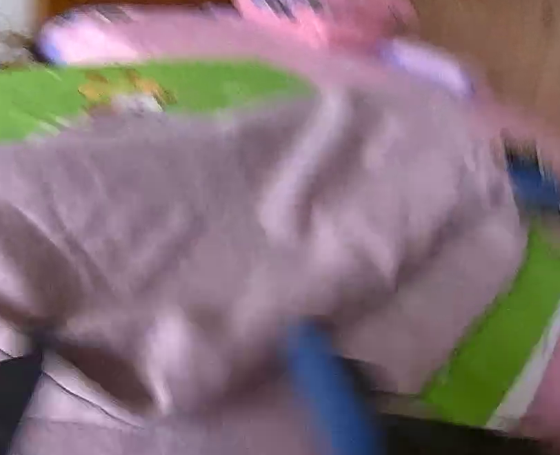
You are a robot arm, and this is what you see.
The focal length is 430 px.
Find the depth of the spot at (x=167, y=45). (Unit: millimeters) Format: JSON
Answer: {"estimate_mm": 1001}
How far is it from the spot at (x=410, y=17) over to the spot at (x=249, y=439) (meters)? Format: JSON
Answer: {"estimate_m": 1.886}
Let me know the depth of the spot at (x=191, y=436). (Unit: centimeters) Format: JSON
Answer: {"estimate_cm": 15.9}
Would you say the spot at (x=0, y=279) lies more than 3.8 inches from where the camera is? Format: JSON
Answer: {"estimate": true}
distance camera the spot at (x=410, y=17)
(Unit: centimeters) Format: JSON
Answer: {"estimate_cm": 165.8}
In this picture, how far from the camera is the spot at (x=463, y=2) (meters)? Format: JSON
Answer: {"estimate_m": 2.326}
